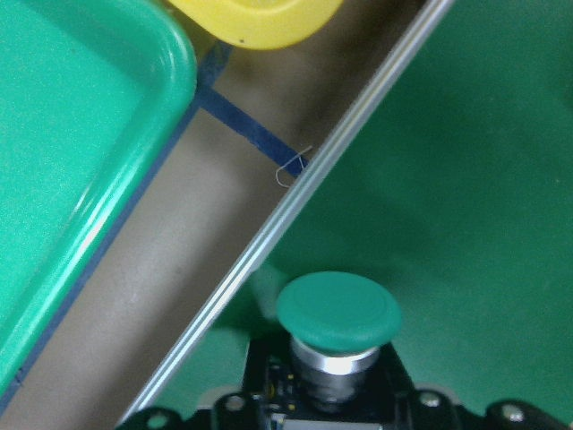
Which of point column 53, row 388 and the green button at pixel column 339, row 309 is the camera farther from?
point column 53, row 388
Which of these is closer to the viewer: point column 31, row 61 or point column 115, row 337?
point column 31, row 61
From the camera, how far is point column 545, row 173?
0.148 m
Is it the case that point column 41, row 150 is closer to the camera than point column 298, row 382? Yes or no?
no
Find the depth of point column 179, row 49.
0.167 m
